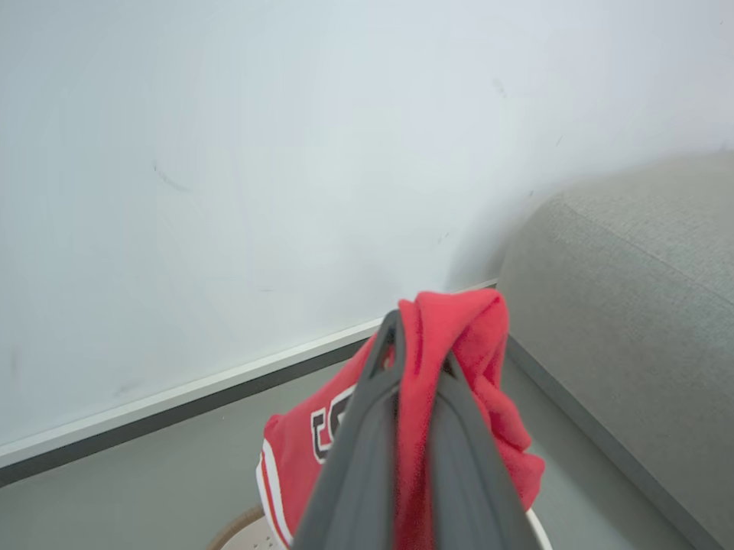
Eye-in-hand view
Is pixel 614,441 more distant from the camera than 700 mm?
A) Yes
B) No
B
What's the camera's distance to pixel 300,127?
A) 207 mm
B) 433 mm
B
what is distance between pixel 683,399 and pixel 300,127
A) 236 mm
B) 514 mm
B
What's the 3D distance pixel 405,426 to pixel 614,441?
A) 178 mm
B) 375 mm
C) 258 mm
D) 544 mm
D
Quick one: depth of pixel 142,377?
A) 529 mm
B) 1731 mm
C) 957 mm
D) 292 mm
A
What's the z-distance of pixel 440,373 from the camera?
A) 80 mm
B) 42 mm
A
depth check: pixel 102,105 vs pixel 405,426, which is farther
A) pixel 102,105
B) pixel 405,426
A
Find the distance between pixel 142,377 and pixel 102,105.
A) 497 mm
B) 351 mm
B
